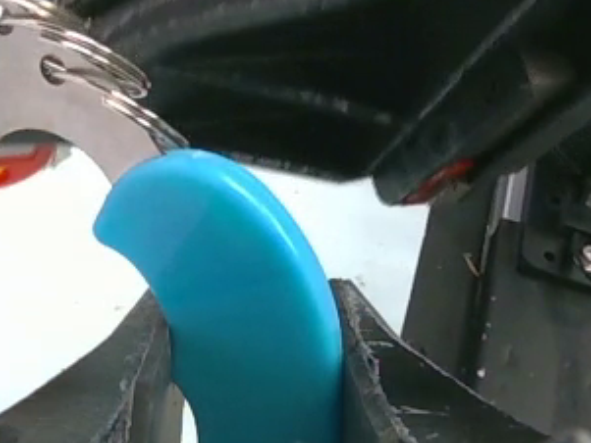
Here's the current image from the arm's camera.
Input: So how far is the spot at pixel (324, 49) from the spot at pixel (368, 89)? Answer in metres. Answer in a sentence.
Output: The Euclidean distance from the spot at pixel (324, 49) to the spot at pixel (368, 89) measures 0.015 meters.
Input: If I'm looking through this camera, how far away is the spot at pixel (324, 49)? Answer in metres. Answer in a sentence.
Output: The spot at pixel (324, 49) has a depth from the camera of 0.141 meters.
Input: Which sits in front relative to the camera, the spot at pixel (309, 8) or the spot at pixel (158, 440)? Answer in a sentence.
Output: Looking at the spot at pixel (309, 8) and the spot at pixel (158, 440), the camera sits closer to the spot at pixel (158, 440).
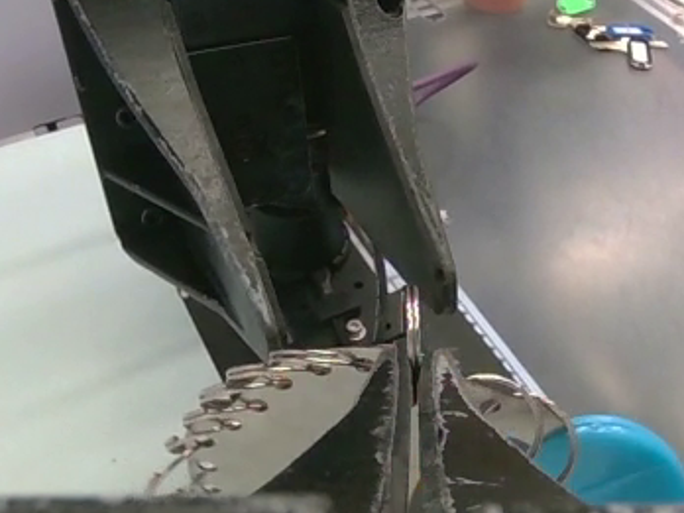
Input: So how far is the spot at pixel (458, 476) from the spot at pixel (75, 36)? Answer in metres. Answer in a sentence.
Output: The Euclidean distance from the spot at pixel (458, 476) to the spot at pixel (75, 36) measures 0.157 meters.
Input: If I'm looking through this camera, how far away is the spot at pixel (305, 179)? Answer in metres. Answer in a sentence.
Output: The spot at pixel (305, 179) has a depth from the camera of 0.244 meters.
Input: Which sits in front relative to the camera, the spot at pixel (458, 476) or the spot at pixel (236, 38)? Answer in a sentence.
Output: Looking at the spot at pixel (458, 476) and the spot at pixel (236, 38), the camera sits closer to the spot at pixel (458, 476).
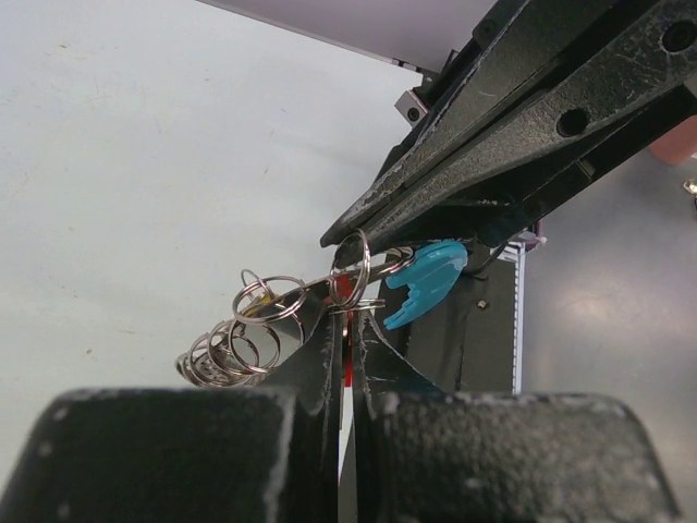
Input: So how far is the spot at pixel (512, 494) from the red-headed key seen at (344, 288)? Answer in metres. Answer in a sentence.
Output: The Euclidean distance from the spot at pixel (512, 494) to the red-headed key seen at (344, 288) measures 0.117 meters.
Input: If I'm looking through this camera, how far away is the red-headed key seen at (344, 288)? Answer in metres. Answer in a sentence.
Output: The red-headed key seen at (344, 288) has a depth from the camera of 0.146 meters.
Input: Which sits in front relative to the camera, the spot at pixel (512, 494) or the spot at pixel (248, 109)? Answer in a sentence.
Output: Looking at the spot at pixel (512, 494) and the spot at pixel (248, 109), the camera sits closer to the spot at pixel (512, 494).
